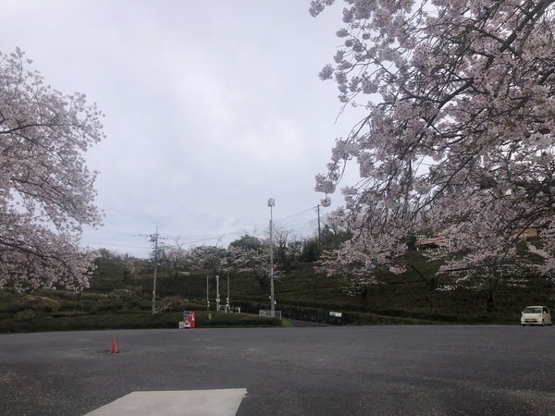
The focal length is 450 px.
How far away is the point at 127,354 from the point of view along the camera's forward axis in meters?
14.7

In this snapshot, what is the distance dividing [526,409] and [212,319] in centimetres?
3510

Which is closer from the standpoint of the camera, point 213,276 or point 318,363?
point 318,363

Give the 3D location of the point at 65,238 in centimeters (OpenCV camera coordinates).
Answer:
(-690, 98, 1469)

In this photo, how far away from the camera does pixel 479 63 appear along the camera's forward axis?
6012 mm

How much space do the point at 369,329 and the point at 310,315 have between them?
17.0 meters

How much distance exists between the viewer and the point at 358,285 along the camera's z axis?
150ft

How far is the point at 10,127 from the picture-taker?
12.1 m

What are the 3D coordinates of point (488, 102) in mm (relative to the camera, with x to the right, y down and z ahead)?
(2623, -1315, 5605)

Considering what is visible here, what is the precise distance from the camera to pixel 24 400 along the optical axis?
25.2 ft

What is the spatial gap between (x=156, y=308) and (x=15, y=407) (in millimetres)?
42910

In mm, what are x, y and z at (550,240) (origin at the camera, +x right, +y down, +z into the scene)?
(7282, 875, 12031)

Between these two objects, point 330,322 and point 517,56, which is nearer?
point 517,56

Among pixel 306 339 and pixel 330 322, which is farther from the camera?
pixel 330 322

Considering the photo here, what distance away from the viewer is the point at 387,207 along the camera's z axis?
642 cm

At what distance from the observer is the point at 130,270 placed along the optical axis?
7381cm

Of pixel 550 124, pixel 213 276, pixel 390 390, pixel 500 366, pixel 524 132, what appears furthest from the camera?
pixel 213 276

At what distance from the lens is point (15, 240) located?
13.7 metres

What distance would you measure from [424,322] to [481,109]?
33.0 m

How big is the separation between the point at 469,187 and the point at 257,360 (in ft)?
24.0

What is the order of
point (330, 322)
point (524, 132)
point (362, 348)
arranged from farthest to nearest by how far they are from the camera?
point (330, 322)
point (362, 348)
point (524, 132)

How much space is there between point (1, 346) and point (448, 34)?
22.7m

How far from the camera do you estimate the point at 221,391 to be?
306 inches
